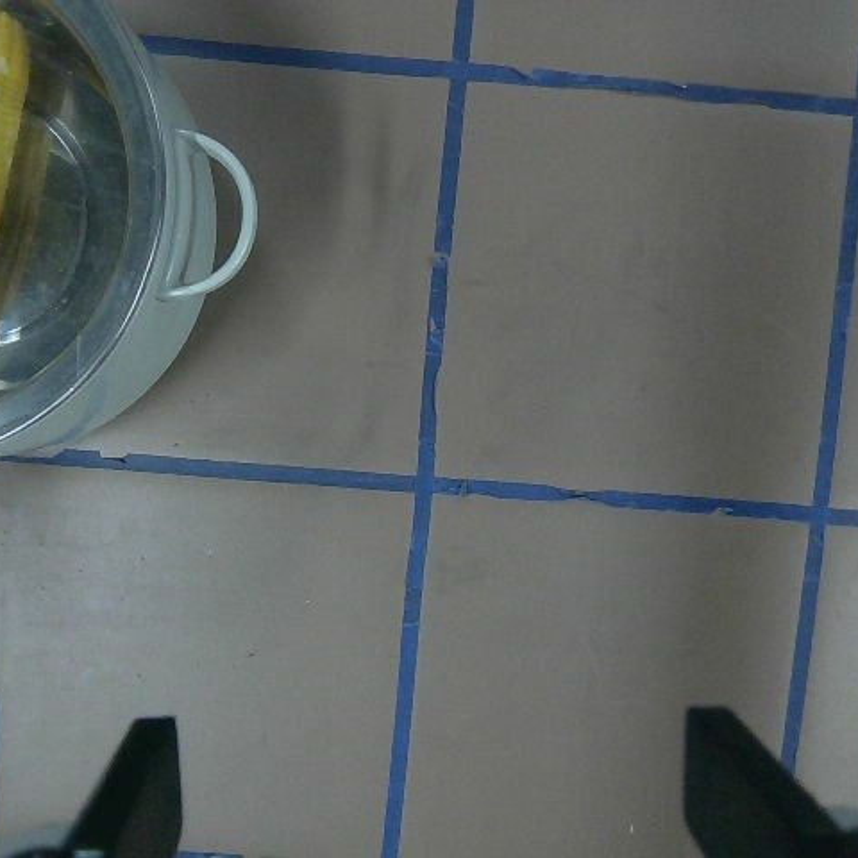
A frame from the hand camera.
### To center the pot at (x=174, y=333) on the gripper's axis, what sideways and vertical motion is required in inches?
Go 4.2 inches to the left and 3.0 inches up.

### How much reach is still needed along the approach axis to get level with the pot at (x=174, y=333) in inches?
I'd say 10.1 inches.

